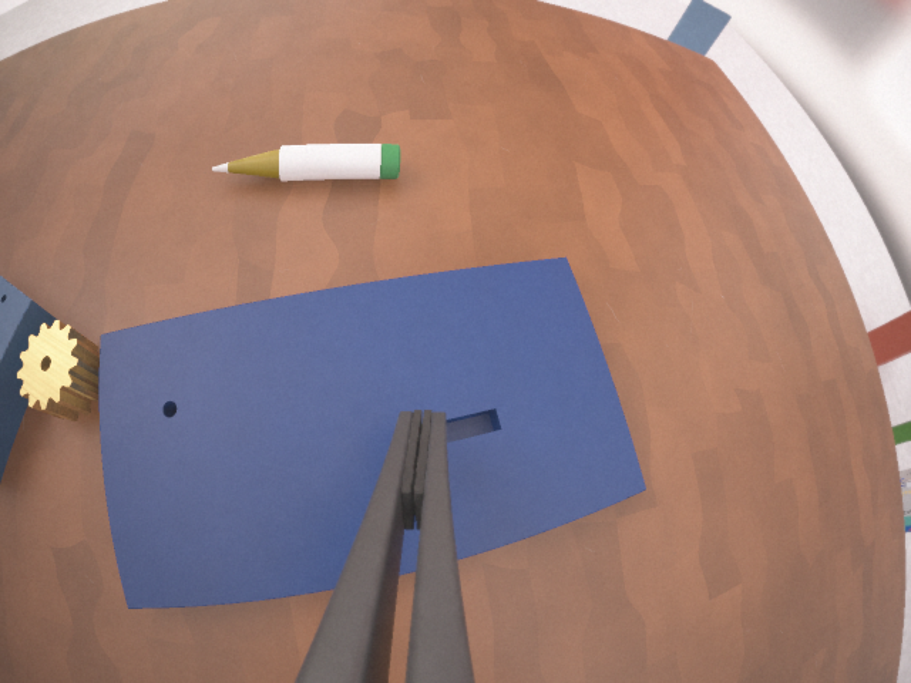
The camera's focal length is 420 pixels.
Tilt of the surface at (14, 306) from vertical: 90 degrees
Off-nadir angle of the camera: 24 degrees
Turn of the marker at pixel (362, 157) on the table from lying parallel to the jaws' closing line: 7 degrees
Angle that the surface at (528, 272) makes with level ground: 0 degrees
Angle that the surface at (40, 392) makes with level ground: 1 degree
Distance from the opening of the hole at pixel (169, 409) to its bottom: 0.4in
